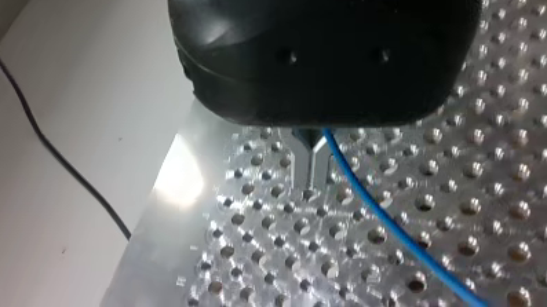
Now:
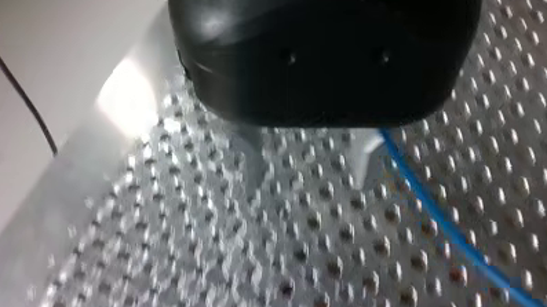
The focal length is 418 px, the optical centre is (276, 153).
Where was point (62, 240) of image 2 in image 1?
out of view
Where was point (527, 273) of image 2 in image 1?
out of view
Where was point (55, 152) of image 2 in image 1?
[129, 235]
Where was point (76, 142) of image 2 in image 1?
[150, 219]
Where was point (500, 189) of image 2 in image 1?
out of view
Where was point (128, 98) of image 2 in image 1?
[195, 158]
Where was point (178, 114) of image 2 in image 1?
[255, 162]
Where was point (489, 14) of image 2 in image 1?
out of view
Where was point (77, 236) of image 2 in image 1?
out of view
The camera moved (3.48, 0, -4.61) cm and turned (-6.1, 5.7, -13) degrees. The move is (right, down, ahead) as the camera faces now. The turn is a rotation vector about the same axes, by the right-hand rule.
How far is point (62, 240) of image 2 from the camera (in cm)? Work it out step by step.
Same point in image 1: out of view, so can't triangulate
Estimated depth ≈ 27.1 cm
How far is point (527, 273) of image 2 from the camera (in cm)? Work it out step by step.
Same point in image 1: out of view, so can't triangulate
Estimated depth ≈ 21.6 cm
